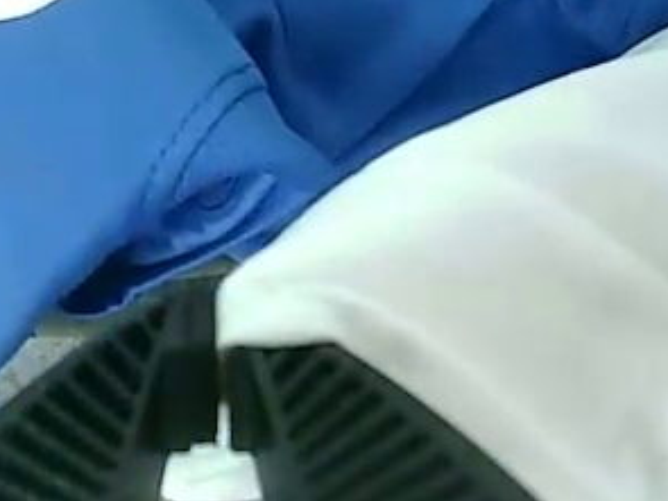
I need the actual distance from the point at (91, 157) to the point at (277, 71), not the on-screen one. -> About 0.06m.
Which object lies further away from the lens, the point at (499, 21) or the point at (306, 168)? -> The point at (499, 21).
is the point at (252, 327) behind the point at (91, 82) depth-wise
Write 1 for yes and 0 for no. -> 0
